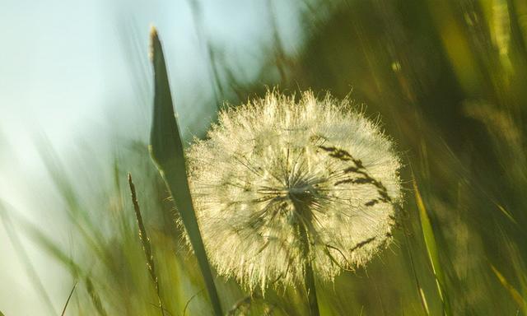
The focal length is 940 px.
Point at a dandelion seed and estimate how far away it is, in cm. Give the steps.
Position in the image: (294, 189)
Opposite edges: (195, 206), (398, 174)
Span in the image = √((398 − 195)² + (206 − 174)²) = 206 px
Actual span ≈ 7.0 cm
Depth = focal length × actual span / span in the image = 940 × 7.0 / 206 = 31.9 cm
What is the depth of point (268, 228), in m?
0.314
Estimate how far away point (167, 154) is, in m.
0.211
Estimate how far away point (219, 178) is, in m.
0.321
